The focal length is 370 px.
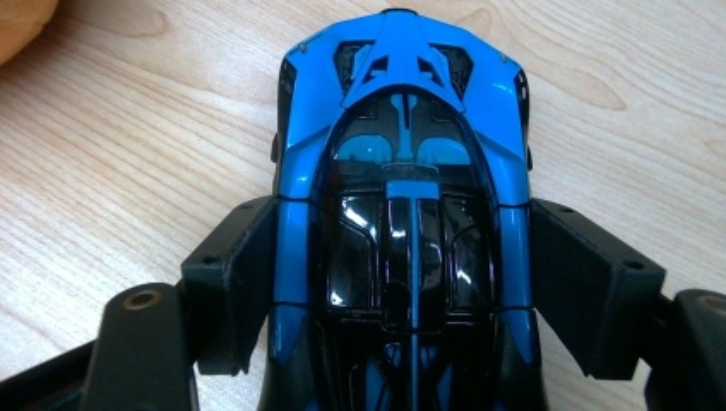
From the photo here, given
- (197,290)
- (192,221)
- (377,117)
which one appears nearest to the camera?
(197,290)

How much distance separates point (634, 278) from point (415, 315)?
39 millimetres

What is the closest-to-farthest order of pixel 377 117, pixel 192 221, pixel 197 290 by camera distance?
1. pixel 197 290
2. pixel 377 117
3. pixel 192 221

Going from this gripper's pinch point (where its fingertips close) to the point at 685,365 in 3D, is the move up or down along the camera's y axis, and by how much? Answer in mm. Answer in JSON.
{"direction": "down", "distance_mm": 17}

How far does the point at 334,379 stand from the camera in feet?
0.251

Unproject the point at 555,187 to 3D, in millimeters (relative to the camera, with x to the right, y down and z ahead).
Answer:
(62, -6, 119)

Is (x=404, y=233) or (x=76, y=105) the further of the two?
(x=76, y=105)

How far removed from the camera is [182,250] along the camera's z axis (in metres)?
0.109

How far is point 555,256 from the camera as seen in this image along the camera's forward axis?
7.7 centimetres

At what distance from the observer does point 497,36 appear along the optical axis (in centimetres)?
13.0

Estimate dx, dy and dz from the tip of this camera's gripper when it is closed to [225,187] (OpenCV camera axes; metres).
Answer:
(-0.051, -0.012, 0.002)

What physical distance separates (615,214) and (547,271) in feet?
0.185

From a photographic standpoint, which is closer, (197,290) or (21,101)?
(197,290)

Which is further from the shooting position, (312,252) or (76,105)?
(76,105)

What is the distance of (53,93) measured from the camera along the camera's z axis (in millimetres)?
118

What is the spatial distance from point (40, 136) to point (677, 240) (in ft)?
0.664

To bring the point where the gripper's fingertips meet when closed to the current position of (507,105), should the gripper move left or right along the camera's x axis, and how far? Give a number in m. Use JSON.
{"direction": "right", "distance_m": 0.026}

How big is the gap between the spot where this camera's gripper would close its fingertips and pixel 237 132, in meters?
0.057

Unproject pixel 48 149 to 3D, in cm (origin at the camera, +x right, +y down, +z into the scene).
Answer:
(-9.7, -1.7, 11.4)

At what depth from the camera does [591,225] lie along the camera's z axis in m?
0.076

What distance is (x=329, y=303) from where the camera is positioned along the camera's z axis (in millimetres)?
79

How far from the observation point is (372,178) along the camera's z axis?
3.30 inches

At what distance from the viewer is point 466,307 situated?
7.8cm

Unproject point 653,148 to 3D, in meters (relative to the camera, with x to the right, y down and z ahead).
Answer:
(0.097, -0.019, 0.123)

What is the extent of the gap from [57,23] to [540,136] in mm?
165

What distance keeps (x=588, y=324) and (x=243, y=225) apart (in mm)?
69
